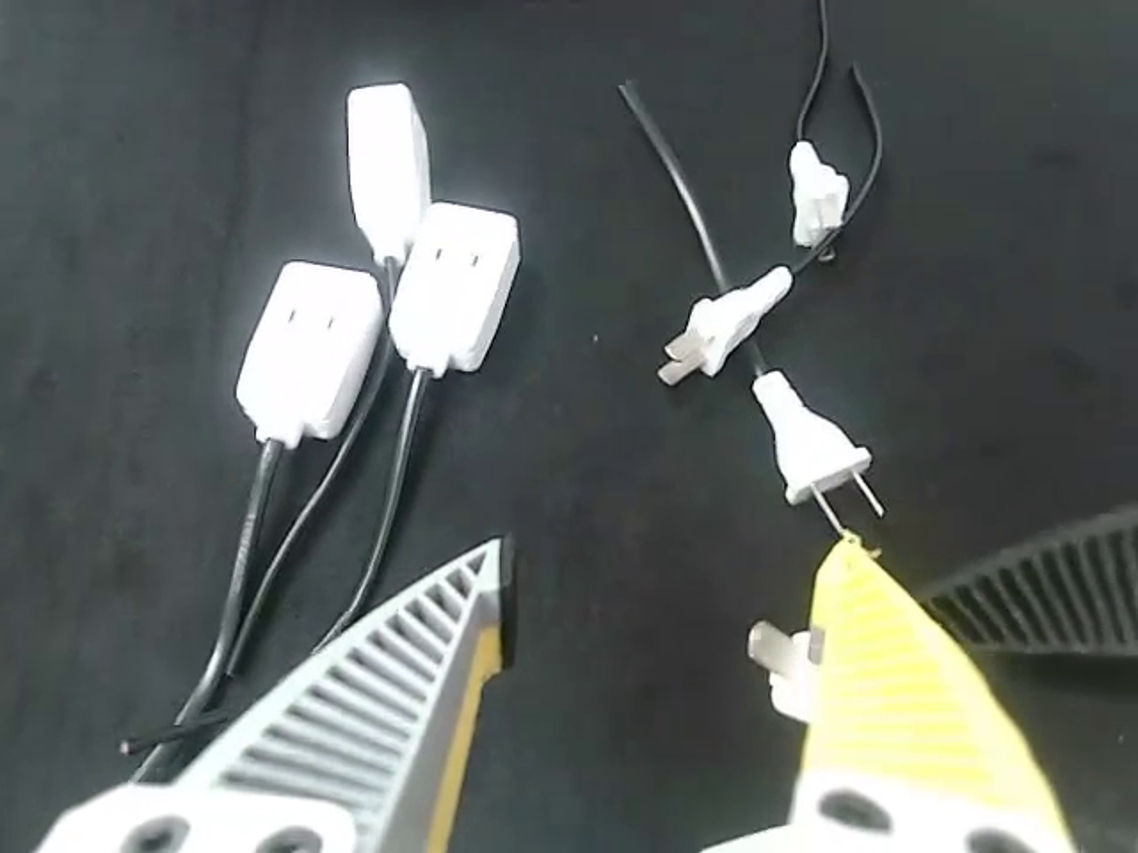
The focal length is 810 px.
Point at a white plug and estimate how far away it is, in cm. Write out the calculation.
Location: (317, 329)
Edges: (278, 439), (339, 269)
Size in the image = √((339 - 278)² + (439 - 269)²) = 181 px
True size ≈ 5.4 cm
Depth = focal length × true size / size in the image = 810 × 5.4 / 181 = 24.2 cm
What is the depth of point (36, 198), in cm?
27.6
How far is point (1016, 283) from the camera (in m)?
0.266
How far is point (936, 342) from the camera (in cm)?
25.6
